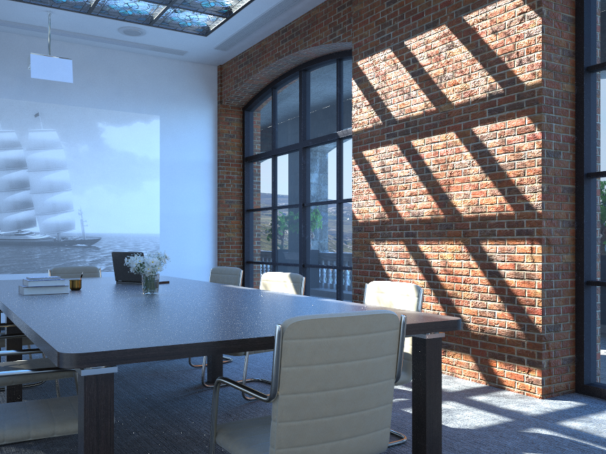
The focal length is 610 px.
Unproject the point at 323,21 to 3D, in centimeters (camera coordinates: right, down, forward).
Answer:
(24, -242, 726)

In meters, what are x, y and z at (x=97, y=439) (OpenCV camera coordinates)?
(-0.70, 0.73, 2.08)

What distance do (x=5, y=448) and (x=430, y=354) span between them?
246 centimetres

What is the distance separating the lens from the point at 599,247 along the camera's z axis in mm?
4671

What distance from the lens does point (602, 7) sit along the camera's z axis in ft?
15.4

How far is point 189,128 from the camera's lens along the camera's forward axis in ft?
31.5

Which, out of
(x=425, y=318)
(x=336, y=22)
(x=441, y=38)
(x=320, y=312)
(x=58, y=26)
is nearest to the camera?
(x=425, y=318)

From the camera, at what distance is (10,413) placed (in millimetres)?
2724

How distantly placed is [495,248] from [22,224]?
636 cm

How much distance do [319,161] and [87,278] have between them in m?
3.38

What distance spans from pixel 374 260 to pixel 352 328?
4.20 metres

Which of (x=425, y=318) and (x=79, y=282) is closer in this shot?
(x=425, y=318)

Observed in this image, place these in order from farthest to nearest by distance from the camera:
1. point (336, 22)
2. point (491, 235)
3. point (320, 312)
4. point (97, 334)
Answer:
point (336, 22) > point (491, 235) > point (320, 312) > point (97, 334)

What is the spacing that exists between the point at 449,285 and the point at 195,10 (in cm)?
464

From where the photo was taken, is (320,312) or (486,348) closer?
(320,312)

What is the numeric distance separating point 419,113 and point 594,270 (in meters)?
2.09

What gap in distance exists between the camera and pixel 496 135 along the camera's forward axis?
4946mm

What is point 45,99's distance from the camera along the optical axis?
8.54 meters

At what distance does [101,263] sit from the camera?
29.1 feet

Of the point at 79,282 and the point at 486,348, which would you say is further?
the point at 486,348

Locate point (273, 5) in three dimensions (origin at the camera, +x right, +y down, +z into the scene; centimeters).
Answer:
(-35, -264, 737)

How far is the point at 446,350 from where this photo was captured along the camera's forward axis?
212 inches

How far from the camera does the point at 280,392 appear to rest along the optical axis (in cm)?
205
